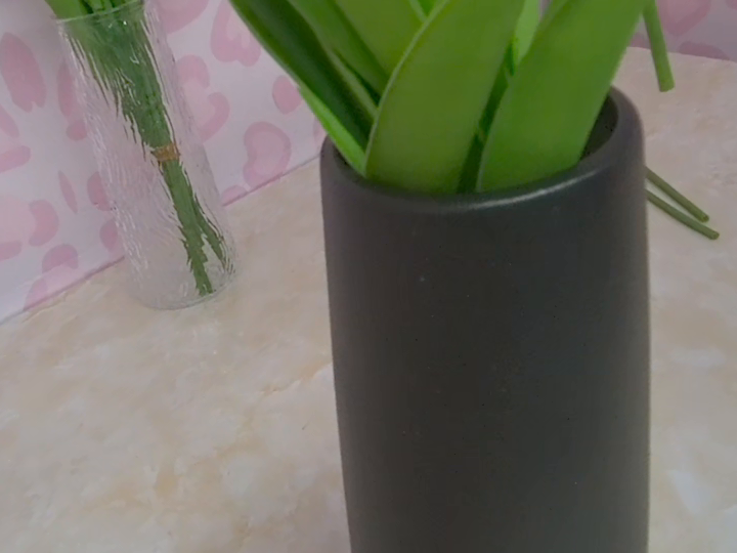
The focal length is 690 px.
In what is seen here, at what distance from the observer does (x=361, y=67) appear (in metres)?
0.141

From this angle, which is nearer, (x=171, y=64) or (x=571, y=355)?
(x=571, y=355)

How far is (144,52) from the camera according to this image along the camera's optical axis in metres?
0.425

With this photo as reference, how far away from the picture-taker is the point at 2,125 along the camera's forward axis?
499 mm

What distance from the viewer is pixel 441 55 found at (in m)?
0.117

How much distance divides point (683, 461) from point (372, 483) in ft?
0.726

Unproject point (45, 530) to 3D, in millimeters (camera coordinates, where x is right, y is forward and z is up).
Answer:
(-174, 350, -127)

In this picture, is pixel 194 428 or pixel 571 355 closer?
pixel 571 355

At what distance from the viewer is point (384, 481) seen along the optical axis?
172mm

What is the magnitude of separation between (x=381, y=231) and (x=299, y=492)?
244 millimetres

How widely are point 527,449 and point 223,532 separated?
22.8cm

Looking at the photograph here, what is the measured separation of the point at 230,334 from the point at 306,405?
0.296ft

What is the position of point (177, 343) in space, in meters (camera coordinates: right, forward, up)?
(-0.134, 0.462, -0.043)

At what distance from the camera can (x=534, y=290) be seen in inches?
5.41

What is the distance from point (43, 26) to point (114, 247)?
0.597ft

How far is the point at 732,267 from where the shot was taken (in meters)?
0.449

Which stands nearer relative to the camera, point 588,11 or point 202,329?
point 588,11

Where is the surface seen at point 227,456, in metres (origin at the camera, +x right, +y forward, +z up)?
(-0.081, 0.376, -0.093)

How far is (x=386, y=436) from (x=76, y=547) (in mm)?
253

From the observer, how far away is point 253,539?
333 millimetres

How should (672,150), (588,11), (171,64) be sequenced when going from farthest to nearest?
(672,150), (171,64), (588,11)

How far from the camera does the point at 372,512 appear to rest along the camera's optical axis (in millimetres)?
183

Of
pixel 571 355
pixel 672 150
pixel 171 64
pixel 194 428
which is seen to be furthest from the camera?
pixel 672 150
